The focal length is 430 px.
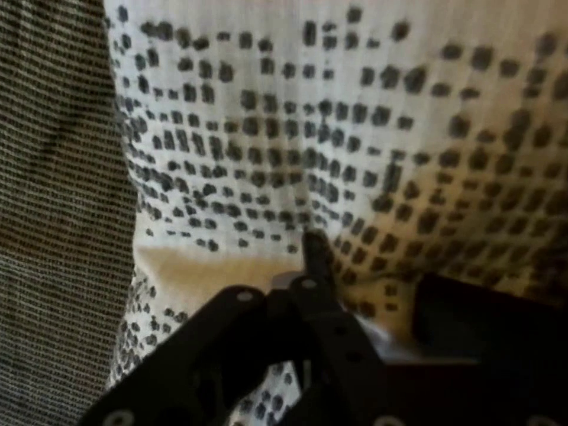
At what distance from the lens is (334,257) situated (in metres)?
0.155

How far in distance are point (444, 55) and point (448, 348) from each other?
0.076m

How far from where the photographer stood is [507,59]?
0.359 feet

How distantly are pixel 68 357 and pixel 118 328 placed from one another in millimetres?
44

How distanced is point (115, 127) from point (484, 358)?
0.213 m

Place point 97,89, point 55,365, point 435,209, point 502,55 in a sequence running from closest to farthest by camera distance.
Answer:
point 502,55, point 435,209, point 97,89, point 55,365

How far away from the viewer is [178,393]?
8.6cm

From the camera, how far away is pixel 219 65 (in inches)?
5.44

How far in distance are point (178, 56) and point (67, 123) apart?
13.4 cm

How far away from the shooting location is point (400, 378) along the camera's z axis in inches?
3.46

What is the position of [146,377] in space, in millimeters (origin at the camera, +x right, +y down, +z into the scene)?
(-28, 34, 90)

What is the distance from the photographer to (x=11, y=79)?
240mm

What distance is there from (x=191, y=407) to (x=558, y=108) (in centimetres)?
11.4

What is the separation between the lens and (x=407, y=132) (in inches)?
4.82

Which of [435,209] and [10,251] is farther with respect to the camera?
[10,251]

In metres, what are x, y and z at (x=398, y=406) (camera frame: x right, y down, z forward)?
(0.019, 0.033, 0.073)

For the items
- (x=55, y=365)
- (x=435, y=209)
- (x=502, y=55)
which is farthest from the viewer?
(x=55, y=365)

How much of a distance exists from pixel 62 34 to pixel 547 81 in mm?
228

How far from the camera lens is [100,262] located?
10.15 inches

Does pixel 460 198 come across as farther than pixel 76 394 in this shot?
No

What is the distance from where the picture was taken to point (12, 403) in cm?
29.7

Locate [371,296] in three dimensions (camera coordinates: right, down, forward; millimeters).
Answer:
(30, 29, 150)

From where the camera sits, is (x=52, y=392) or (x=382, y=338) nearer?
(x=382, y=338)
